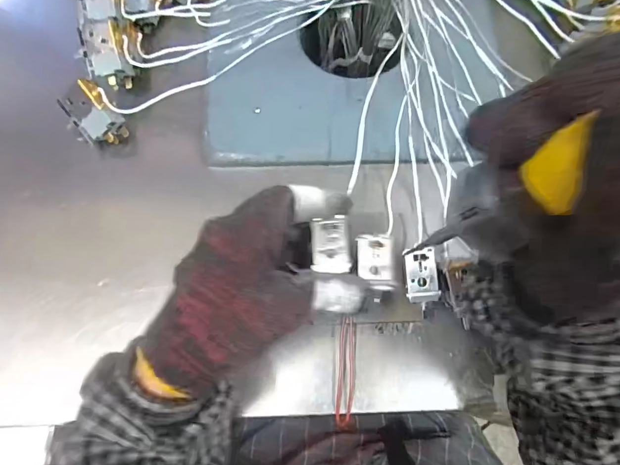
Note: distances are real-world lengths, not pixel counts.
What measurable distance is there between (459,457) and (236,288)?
42.7 centimetres

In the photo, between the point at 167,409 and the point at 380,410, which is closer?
the point at 167,409

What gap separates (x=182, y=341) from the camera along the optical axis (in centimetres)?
21.7

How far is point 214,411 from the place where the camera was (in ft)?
0.797

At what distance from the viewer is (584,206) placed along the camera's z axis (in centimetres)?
12.8

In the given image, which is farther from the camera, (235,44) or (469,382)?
(235,44)

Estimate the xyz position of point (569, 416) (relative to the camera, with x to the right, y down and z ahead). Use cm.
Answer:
(16.1, 11.4, 23.0)

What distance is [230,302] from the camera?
0.718 ft

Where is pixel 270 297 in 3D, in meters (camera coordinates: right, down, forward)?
(-0.022, 0.038, 0.227)

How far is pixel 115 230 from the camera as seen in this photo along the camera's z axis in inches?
16.67

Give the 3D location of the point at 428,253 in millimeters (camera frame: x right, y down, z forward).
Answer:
(85, 15, 276)

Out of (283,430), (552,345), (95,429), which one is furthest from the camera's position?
(283,430)

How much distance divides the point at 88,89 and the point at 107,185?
93 millimetres

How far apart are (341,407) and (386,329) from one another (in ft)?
0.239

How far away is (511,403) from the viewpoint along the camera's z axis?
280mm

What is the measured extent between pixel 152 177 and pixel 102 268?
10.8 centimetres

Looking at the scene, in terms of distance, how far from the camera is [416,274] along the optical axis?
27.7 cm

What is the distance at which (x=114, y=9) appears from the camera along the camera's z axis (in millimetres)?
408

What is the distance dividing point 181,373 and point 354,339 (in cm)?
15.6

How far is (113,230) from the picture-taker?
0.423m

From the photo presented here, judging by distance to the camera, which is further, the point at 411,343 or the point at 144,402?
the point at 411,343

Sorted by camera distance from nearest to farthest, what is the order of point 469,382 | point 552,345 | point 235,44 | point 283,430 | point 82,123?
point 552,345
point 469,382
point 82,123
point 235,44
point 283,430

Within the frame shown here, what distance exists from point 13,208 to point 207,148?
184mm
